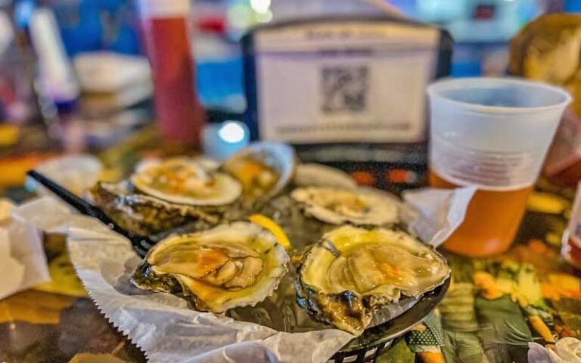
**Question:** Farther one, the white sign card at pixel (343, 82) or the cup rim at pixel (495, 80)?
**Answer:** white sign card

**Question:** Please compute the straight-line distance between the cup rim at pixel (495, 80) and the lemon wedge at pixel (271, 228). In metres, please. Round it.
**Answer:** 0.19

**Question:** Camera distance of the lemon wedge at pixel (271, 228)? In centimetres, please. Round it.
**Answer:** 49

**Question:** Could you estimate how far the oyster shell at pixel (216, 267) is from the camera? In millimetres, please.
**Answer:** 442

